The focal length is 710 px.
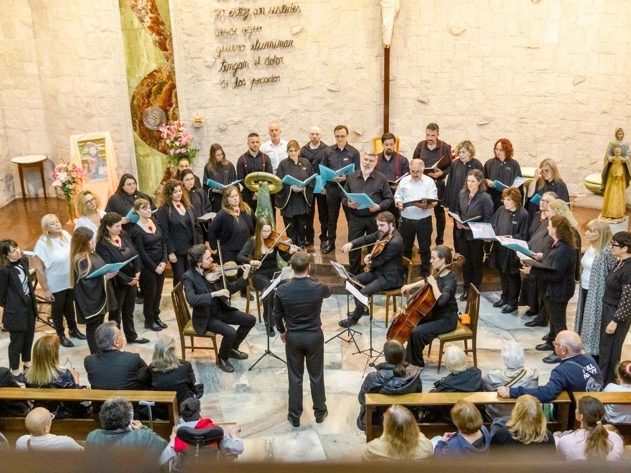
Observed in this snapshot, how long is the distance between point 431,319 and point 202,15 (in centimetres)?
668

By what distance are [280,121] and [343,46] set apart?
61.0 inches

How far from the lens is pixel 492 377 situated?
520cm

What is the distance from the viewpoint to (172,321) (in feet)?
26.4

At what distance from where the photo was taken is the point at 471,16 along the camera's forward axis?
11.0 metres

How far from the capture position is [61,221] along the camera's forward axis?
35.1 ft

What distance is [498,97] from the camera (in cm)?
1130

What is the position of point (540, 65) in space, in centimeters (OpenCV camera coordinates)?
(350, -266, 1107)

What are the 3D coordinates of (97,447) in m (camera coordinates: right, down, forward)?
(-0.15, 0.15, 0.49)

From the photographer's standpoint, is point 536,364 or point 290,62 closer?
point 536,364

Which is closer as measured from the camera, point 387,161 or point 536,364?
point 536,364

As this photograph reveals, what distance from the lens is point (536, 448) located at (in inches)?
155

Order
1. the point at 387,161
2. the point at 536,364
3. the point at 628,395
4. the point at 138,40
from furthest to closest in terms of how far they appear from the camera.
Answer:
the point at 138,40 > the point at 387,161 > the point at 536,364 > the point at 628,395

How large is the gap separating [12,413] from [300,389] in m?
2.19

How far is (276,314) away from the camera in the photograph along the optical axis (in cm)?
564

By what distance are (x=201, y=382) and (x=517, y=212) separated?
3.68 m

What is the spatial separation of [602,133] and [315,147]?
4.97m

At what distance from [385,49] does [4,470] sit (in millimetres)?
11028

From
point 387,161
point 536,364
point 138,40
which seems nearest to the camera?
point 536,364

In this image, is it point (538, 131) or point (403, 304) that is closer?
point (403, 304)

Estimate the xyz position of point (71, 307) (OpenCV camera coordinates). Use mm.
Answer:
(-2521, 730, 7380)

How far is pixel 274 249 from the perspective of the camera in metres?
7.38

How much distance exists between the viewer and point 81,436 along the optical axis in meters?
5.20
